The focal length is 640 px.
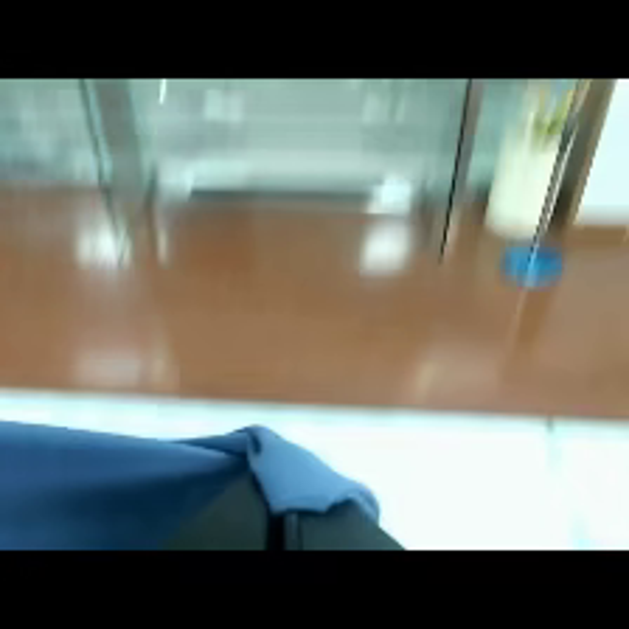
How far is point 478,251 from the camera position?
1.18 meters

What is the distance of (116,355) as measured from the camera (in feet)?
3.32

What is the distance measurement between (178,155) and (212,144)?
6.9 centimetres

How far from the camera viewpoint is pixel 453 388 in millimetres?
950

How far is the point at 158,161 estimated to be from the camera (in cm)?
122.6

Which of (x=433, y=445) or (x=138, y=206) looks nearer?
(x=433, y=445)

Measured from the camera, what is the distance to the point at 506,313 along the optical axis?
1.06 meters

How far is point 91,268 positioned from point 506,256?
0.75 metres

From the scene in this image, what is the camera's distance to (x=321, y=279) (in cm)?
113.1

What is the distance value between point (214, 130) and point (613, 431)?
2.716ft

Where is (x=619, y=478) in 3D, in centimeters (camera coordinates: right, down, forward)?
(44.1, 16.5, 82.4)

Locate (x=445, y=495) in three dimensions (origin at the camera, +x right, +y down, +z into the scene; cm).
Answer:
(21.6, 18.4, 81.1)

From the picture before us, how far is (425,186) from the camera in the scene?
3.974 feet

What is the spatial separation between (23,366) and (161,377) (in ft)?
0.71

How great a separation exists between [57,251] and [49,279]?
0.08 metres

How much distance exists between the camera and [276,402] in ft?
3.08

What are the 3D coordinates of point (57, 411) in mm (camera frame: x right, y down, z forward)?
(-313, 90, 934)

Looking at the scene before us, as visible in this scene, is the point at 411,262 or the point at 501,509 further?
the point at 411,262

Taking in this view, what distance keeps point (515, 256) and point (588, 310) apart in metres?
0.17

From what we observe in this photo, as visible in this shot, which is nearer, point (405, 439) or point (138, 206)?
point (405, 439)

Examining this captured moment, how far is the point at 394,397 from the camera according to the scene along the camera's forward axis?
940mm
